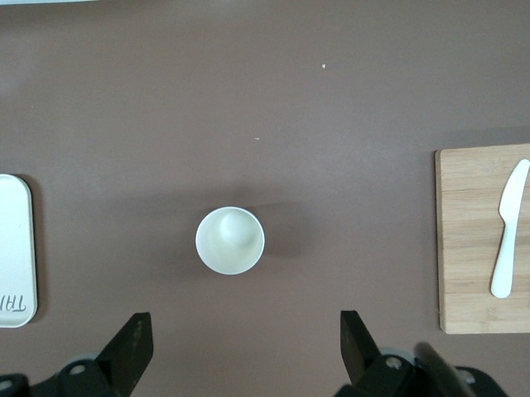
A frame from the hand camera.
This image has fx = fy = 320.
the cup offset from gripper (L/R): Left: 4 centimeters
